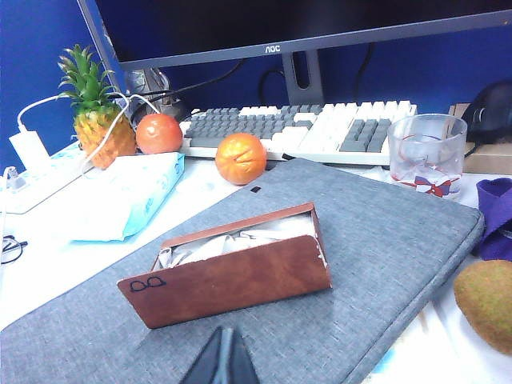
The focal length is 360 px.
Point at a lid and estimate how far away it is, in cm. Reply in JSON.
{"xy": [228, 282], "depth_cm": 28.2}
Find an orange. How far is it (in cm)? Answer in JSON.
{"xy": [241, 157], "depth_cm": 51.8}
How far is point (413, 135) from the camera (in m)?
0.433
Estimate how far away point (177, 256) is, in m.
0.361
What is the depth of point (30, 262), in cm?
49.2
